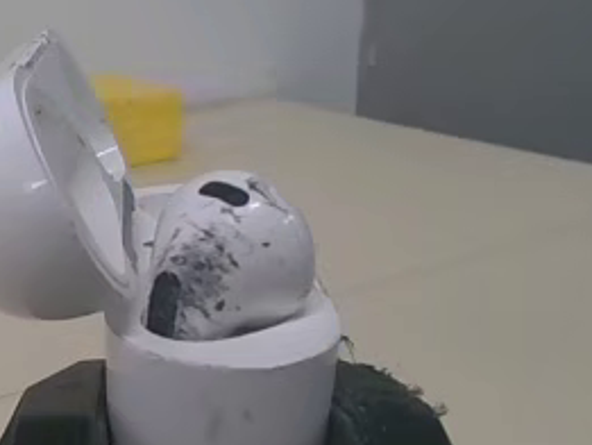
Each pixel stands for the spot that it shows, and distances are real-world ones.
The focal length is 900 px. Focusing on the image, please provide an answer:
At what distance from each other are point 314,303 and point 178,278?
0.041 feet

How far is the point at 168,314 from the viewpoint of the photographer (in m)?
0.071

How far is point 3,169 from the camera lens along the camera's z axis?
0.065 metres

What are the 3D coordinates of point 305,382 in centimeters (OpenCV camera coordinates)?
(0.1, 1.3, 7.2)

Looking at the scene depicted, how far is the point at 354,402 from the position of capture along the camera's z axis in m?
0.078

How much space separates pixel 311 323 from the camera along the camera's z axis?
75 mm

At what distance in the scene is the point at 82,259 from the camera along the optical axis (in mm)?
67

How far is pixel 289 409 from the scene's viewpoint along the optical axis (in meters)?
0.072

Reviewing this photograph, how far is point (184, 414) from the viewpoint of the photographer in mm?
70

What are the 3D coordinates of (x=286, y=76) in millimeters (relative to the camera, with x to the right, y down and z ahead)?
(-13, -141, 895)

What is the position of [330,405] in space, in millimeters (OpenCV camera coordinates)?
(3, 16, 78)

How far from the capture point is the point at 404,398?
0.079m

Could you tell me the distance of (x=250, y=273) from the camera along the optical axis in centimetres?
7.3
